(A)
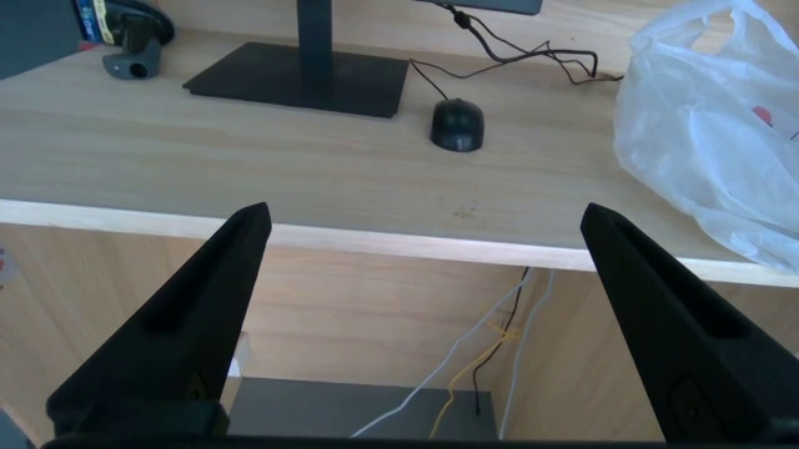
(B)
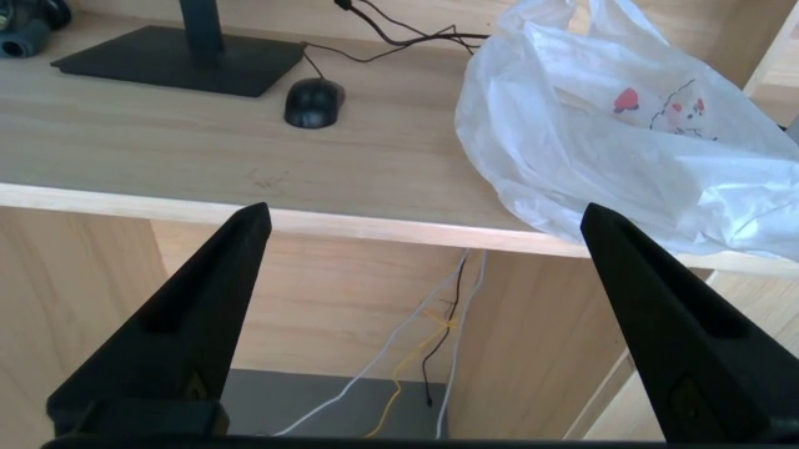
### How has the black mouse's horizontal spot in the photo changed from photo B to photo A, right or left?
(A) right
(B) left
(A) right

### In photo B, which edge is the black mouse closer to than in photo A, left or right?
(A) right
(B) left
(B) left

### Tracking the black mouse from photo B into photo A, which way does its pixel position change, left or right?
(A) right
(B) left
(A) right

